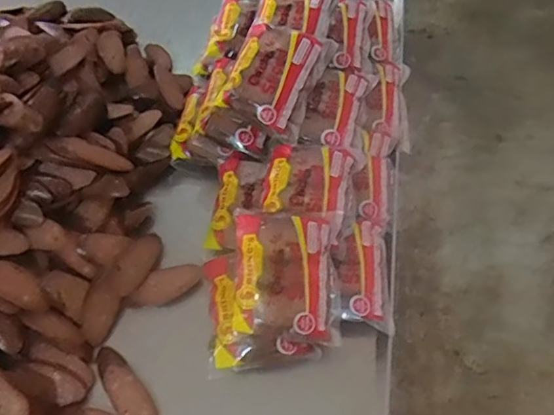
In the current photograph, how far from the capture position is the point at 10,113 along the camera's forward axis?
1.946 feet

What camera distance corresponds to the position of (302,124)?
653 millimetres

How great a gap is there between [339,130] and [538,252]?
1121mm

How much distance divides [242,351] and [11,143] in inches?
13.76

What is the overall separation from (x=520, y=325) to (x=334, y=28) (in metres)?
1.07

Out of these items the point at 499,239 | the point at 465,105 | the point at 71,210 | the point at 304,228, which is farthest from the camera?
the point at 465,105

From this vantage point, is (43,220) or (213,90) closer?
(43,220)

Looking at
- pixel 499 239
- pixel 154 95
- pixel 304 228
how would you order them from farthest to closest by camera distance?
pixel 499 239, pixel 154 95, pixel 304 228

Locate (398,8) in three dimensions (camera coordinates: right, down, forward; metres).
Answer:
(0.193, -0.317, 0.834)

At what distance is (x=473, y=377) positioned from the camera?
1.32 m

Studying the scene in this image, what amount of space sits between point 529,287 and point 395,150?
0.99 m

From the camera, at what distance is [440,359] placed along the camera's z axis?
4.495 ft

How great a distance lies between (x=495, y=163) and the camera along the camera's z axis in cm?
165.6

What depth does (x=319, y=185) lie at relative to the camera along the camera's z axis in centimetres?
60.9

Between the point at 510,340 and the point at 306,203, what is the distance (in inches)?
41.68

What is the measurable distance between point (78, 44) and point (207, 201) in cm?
28.9

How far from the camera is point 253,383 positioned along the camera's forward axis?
60.6 cm

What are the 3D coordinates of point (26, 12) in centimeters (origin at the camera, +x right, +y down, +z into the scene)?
(-38.3, -29.8, 80.2)

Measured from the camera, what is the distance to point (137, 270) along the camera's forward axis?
2.042ft

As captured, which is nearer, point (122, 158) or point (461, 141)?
point (122, 158)

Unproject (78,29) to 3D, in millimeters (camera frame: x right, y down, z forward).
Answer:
(-287, -258, 760)

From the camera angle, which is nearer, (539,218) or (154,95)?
(154,95)

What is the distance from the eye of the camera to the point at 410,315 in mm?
1427
